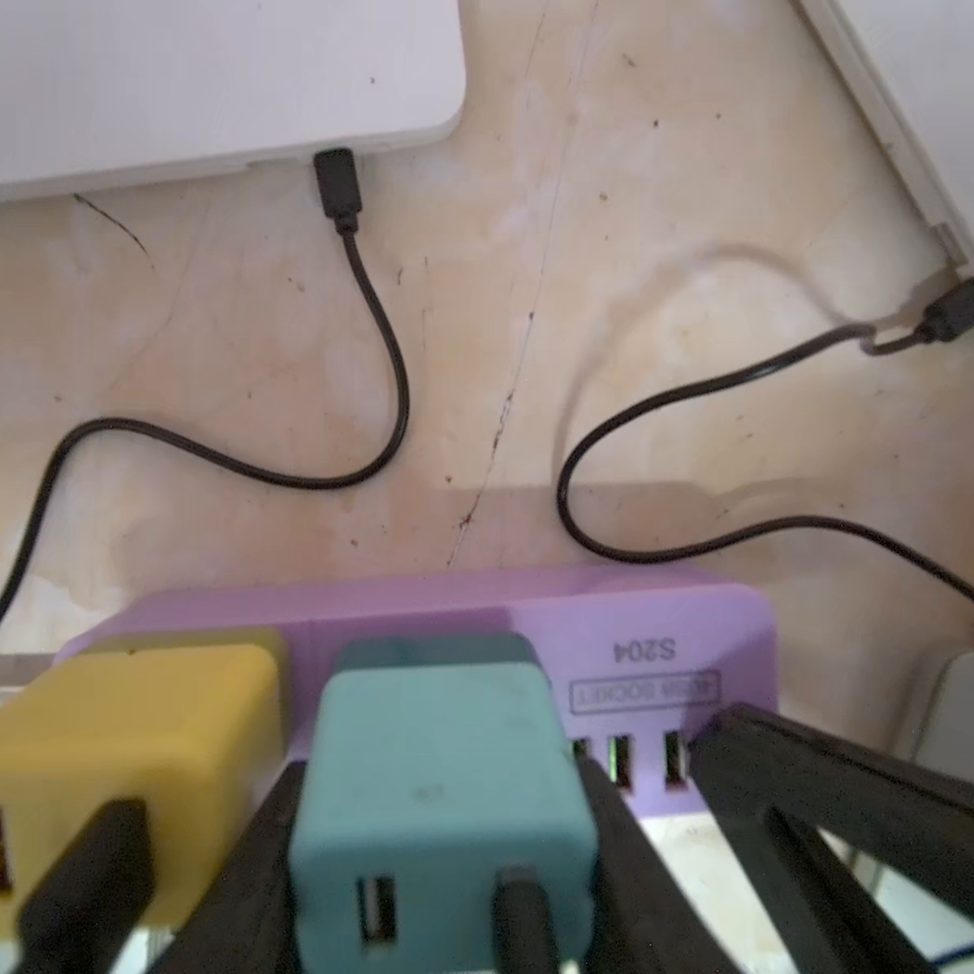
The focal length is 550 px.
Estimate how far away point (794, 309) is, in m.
0.147
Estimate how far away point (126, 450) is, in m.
0.143
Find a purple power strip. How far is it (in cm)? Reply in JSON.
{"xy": [656, 644], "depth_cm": 12.3}
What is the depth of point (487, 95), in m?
0.141
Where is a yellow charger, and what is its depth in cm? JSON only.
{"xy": [158, 725], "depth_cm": 8.4}
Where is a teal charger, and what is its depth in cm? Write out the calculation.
Pixel: (440, 789)
Edges: (298, 811), (585, 798)
Span in the image = √((585 - 298)² + (811 - 798)²) = 287 px
True span ≈ 4.0 cm
Depth = focal length · true span / span in the image = 550 · 4.0 / 287 = 7.7 cm
